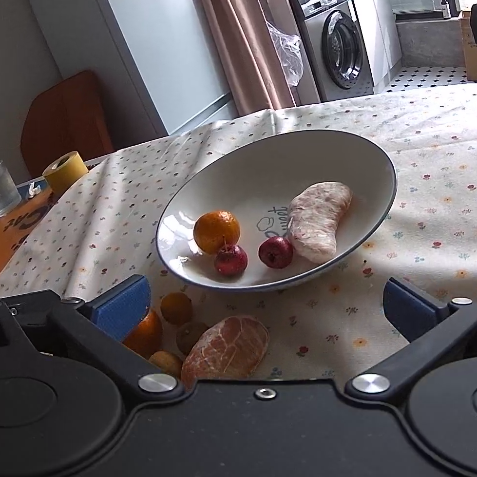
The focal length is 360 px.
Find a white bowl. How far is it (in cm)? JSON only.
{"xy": [352, 158], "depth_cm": 32.4}
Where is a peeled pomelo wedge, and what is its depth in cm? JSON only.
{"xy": [318, 221], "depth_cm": 27.8}
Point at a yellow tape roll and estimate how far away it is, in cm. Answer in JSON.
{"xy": [65, 172], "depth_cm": 56.6}
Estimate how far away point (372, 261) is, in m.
0.25
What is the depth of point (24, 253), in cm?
43.1
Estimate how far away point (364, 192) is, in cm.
29.5
